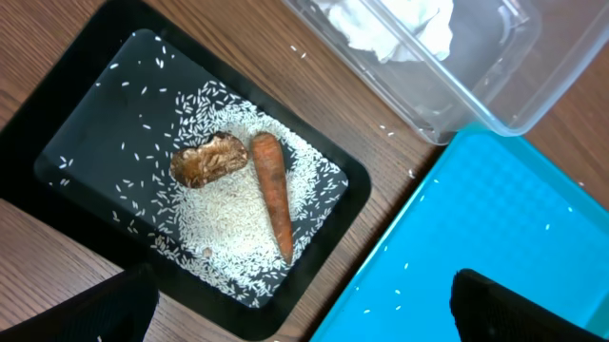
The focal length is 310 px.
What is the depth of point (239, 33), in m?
0.293
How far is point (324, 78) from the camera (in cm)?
30.9
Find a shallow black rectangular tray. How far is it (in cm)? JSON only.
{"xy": [124, 17], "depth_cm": 25.7}
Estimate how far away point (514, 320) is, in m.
0.068
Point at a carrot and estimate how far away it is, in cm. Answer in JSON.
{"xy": [265, 143], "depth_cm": 27.3}
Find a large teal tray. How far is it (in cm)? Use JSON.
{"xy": [498, 218], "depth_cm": 34.7}
